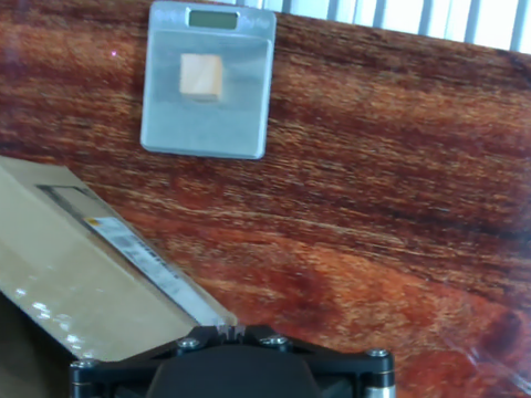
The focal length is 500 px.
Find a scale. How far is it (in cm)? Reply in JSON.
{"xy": [210, 39], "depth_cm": 42.9}
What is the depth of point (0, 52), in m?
0.45
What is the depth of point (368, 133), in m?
0.44
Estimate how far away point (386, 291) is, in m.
0.45
